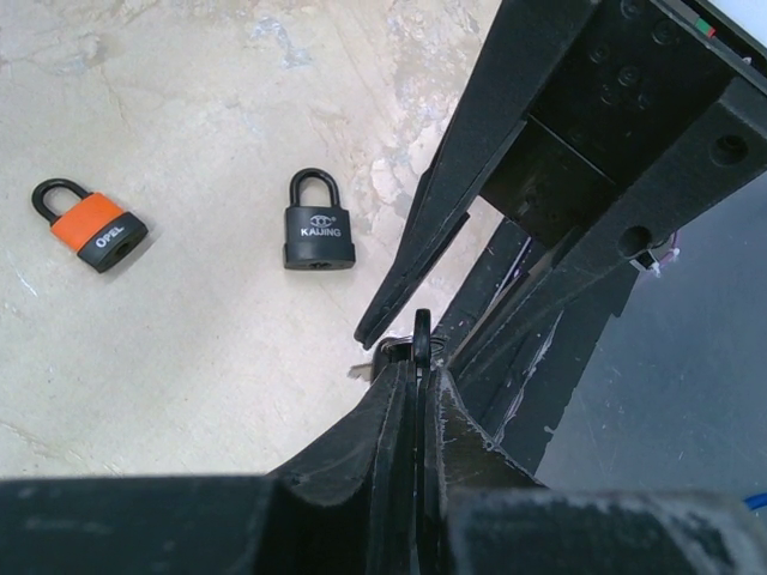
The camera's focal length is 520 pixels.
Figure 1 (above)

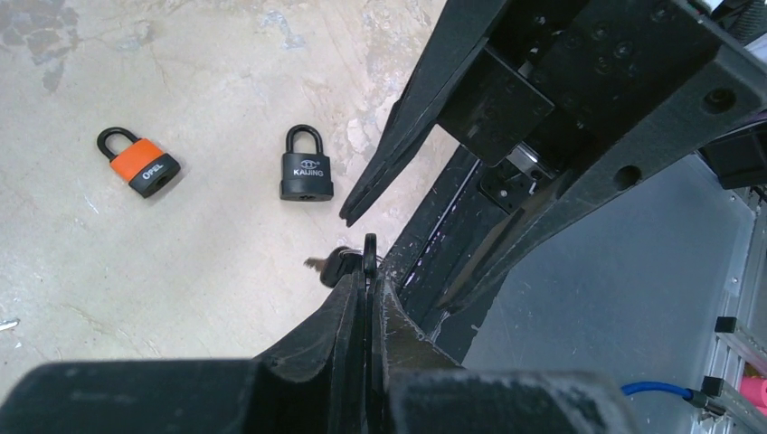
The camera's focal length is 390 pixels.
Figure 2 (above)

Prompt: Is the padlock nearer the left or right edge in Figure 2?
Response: left

